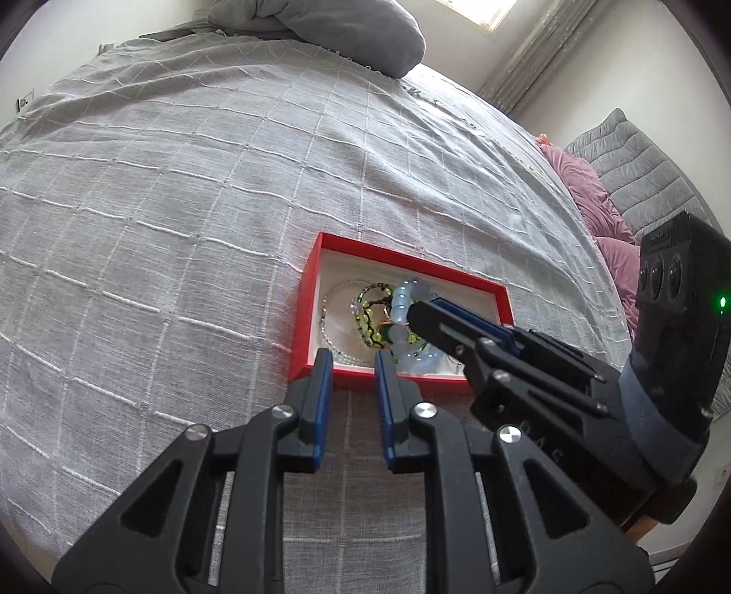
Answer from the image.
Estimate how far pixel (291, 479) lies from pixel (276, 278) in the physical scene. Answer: Approximately 5.9 inches.
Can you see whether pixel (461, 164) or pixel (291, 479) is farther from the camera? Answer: Pixel (461, 164).
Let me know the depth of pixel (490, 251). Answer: Approximately 14.2 inches.
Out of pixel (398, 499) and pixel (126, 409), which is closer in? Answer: Pixel (126, 409).
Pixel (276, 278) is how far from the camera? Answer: Approximately 8.5 inches.
